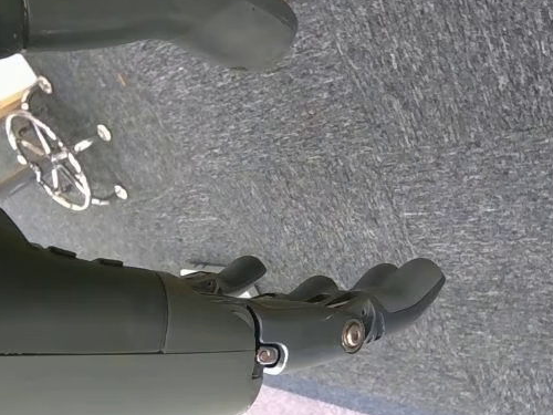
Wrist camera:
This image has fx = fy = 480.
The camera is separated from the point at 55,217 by 66.4 in.
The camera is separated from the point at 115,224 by 56.7 in.
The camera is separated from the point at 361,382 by 46.2 in.
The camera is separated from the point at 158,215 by 49.5 in.
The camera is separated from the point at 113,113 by 43.5 in.
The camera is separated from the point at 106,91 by 42.1 in.
